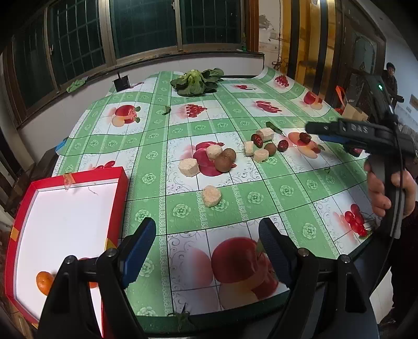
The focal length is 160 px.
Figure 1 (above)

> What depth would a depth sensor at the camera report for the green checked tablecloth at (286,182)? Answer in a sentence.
It's roughly 221 mm from the lens.
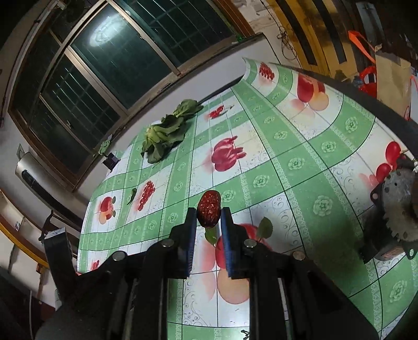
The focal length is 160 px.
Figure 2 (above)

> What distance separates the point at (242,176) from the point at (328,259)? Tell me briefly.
approx 156 mm
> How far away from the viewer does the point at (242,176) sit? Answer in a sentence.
I'd say 222 mm.
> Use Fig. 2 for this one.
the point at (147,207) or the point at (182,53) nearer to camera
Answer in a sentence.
I'd say the point at (147,207).
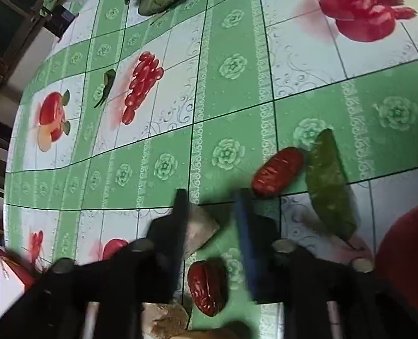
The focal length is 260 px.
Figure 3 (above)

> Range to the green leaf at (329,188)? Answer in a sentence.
That's 114 mm.
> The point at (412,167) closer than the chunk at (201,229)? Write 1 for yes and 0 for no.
1
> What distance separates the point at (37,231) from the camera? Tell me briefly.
Maybe 303 mm.
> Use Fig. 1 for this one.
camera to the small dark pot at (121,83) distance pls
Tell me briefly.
Close to 456 mm.
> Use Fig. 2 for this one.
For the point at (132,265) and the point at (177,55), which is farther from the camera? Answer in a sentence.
The point at (177,55), it's more distant.
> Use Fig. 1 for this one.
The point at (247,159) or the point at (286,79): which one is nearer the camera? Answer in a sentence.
Pretty sure it's the point at (247,159).
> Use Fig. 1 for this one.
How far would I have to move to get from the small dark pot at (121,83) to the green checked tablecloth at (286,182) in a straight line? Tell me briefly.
About 603 mm.
